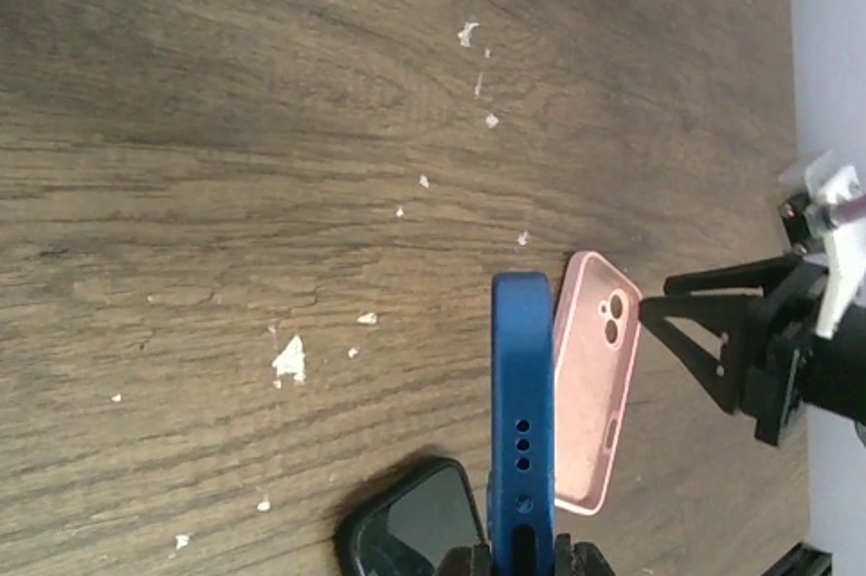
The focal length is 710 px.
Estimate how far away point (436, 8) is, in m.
0.35
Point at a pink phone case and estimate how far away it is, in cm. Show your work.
Location: (596, 314)
Edge pixels: (588, 514), (600, 255)
Apparent size = √((600 − 588)² + (514 − 255)²) = 259 px
Real size ≈ 16.3 cm
Depth = focal length × real size ÷ apparent size = 710 × 16.3 ÷ 259 = 44.7 cm
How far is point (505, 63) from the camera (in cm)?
39.1
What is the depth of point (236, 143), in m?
0.27
